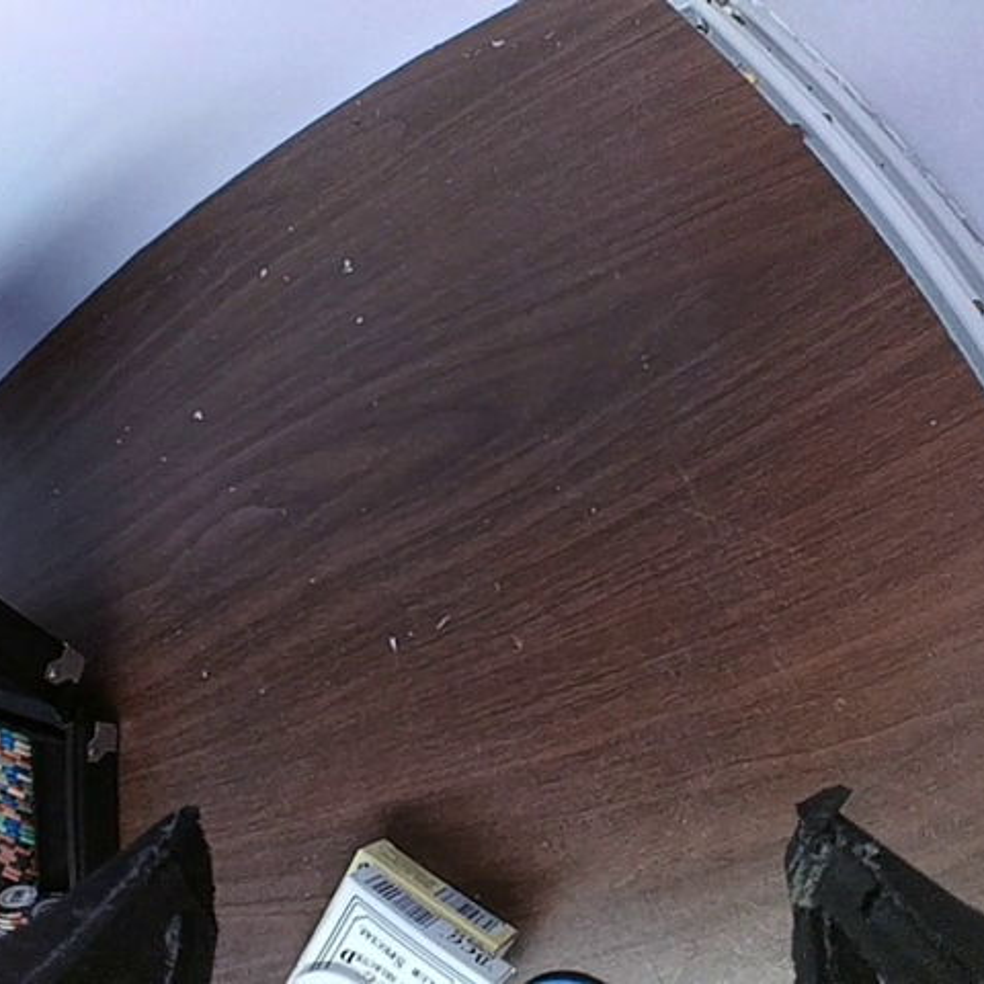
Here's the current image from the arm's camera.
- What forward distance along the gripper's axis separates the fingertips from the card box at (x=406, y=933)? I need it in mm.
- ~61 mm
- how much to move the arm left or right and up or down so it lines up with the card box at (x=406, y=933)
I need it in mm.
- 29 mm to the left, 131 mm down
